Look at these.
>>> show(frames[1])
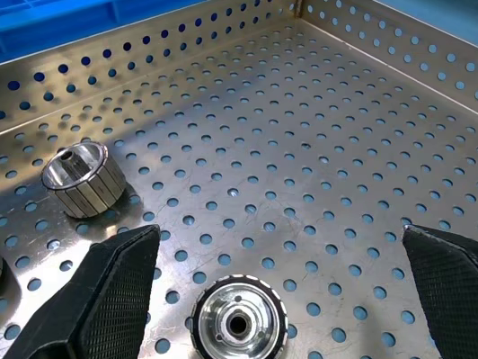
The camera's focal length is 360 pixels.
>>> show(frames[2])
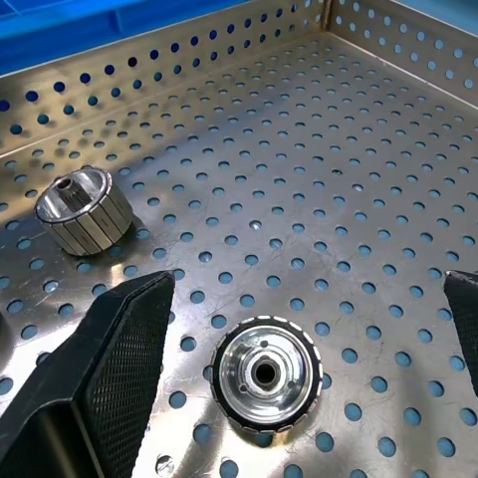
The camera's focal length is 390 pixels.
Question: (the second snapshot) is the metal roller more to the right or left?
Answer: Left

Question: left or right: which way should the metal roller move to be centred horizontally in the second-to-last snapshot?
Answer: Right

